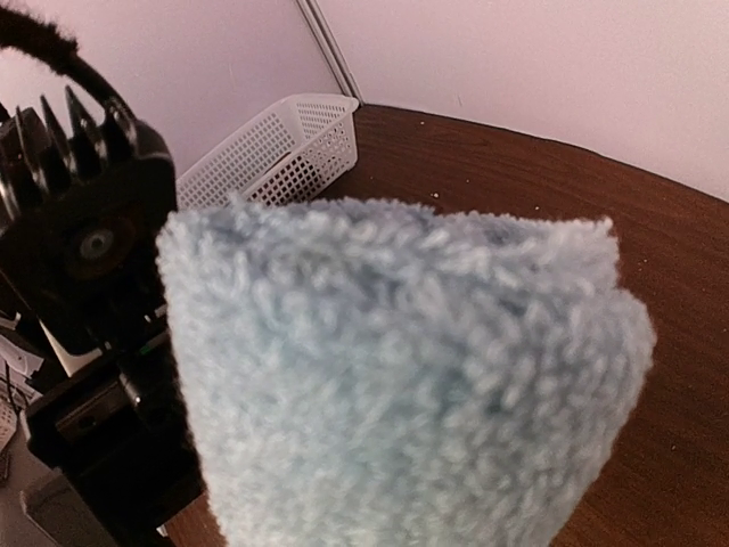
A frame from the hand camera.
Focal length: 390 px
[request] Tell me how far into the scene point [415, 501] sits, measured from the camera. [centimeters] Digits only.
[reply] 5.1
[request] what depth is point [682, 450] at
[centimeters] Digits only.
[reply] 20.7
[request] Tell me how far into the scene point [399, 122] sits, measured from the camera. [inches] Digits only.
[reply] 26.8
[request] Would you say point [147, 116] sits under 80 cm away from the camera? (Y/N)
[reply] Y
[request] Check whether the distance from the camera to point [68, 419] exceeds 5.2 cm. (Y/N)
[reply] Y
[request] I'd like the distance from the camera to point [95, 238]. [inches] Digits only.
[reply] 2.4
